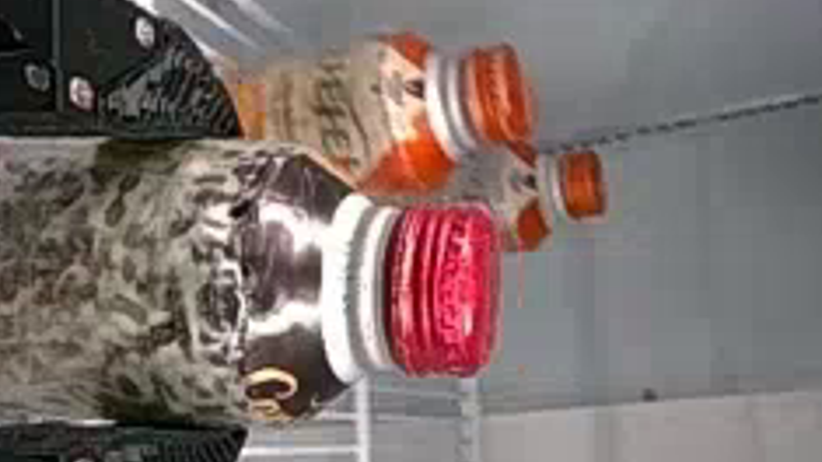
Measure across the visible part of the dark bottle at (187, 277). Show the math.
Physical span ~ 5.5 cm
Edges: (187, 145), (187, 421)
Span in pixels = 421 - 145 = 276 px
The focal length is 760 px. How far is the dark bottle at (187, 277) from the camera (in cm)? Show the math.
Distance = focal length * physical span / span in pixels = 760 * 5.5 / 276 = 15.1 cm
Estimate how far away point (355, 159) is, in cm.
28.8
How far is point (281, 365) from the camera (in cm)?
14.4
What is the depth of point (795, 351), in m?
0.50
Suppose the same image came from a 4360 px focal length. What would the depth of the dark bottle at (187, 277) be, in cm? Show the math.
Distance = focal length * physical span / span in pixels = 4360 * 5.5 / 276 = 86.9 cm
